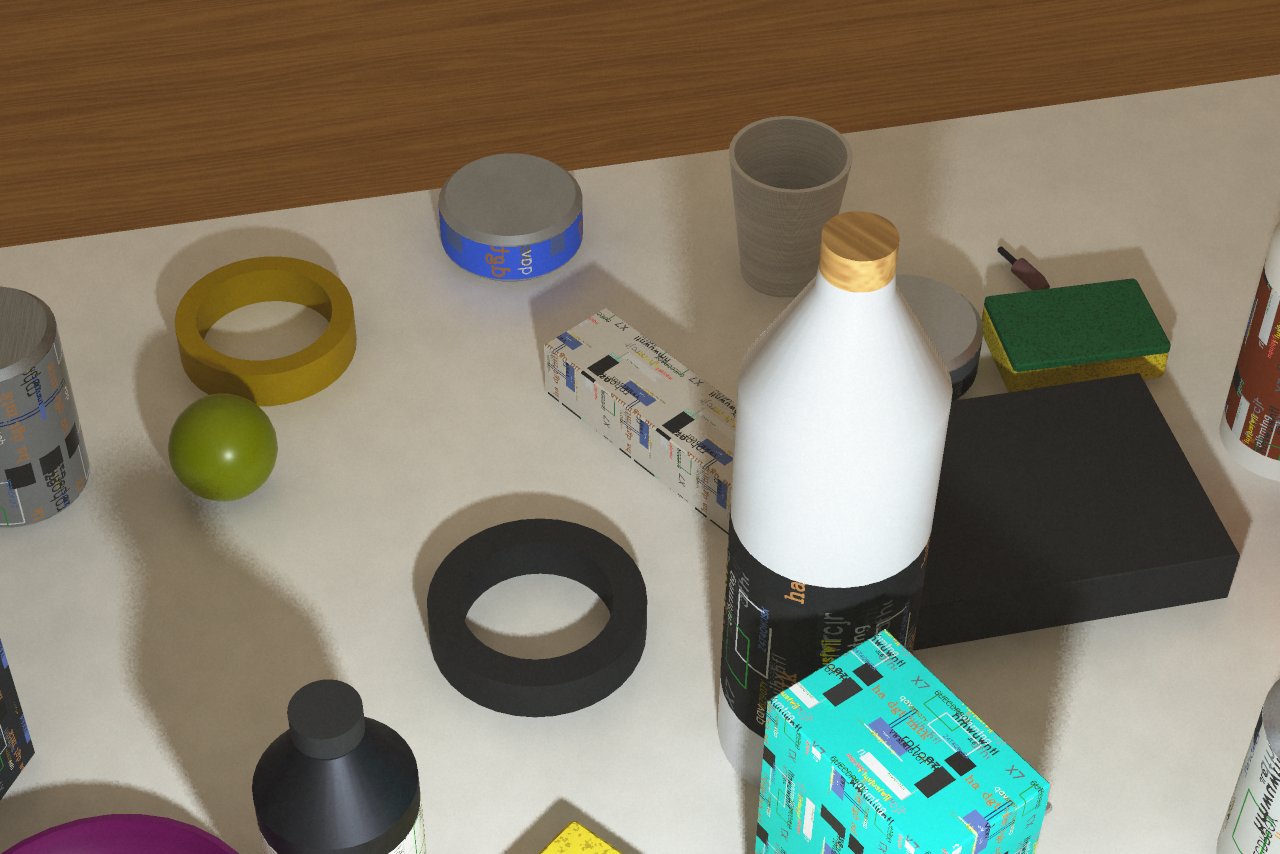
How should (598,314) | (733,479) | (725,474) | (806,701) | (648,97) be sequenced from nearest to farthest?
1. (806,701)
2. (733,479)
3. (725,474)
4. (598,314)
5. (648,97)

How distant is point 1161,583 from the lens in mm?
1112

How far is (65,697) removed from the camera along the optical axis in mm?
1080

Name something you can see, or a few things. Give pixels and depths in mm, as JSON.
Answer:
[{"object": "bottle", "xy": [337, 781], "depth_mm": 886}]

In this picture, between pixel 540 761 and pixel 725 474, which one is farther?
pixel 725 474

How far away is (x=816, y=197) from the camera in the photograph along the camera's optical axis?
123.1 cm

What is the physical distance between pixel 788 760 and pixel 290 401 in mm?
449

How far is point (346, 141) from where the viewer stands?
2.39 metres

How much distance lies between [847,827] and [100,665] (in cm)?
41.7

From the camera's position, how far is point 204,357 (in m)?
1.22

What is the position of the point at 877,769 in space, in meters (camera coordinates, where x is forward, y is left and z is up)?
(0.855, -0.092, -0.132)

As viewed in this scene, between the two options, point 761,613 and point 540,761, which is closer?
point 761,613

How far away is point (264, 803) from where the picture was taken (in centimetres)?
90.0

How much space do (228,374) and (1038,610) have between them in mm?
453

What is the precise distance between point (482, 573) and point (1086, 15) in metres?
1.66

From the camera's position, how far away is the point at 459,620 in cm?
108.6

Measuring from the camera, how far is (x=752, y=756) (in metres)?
1.03

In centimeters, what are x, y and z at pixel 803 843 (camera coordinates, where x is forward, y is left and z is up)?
(90.9, -6.7, -17.1)
